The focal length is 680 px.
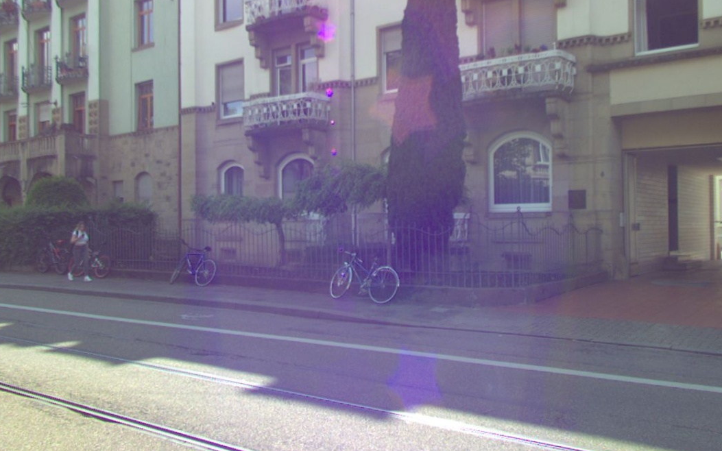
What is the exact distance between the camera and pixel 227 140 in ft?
81.5

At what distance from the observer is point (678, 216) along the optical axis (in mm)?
22449

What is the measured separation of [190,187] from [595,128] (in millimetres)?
15063

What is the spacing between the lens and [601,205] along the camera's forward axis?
16723 millimetres

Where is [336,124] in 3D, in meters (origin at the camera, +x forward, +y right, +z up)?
(21.38, -0.80, 3.09)

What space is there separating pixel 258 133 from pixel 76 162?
10571 mm

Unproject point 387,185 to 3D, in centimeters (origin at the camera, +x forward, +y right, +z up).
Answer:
(1480, 54, 84)

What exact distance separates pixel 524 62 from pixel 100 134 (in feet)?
63.7

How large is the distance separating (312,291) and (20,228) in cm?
1223

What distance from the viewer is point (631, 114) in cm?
1666

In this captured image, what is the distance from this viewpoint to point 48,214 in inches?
853

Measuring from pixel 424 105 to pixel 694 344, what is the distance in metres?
6.53

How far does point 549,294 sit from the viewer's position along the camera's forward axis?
13.4 metres

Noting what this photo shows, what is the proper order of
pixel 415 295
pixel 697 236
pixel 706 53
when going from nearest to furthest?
pixel 415 295, pixel 706 53, pixel 697 236

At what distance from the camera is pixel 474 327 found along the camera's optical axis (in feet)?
34.8

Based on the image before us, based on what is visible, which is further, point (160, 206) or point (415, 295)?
point (160, 206)

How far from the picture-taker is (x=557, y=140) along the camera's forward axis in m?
16.9

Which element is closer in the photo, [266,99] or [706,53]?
[706,53]

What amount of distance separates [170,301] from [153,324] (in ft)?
10.3

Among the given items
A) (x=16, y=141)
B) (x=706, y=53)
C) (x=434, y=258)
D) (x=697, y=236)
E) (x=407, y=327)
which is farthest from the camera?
(x=16, y=141)

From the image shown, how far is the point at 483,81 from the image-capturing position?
18.2m

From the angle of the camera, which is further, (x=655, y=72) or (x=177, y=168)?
(x=177, y=168)

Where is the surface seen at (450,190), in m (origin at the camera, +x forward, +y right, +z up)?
(13.55, 1.74, 0.68)
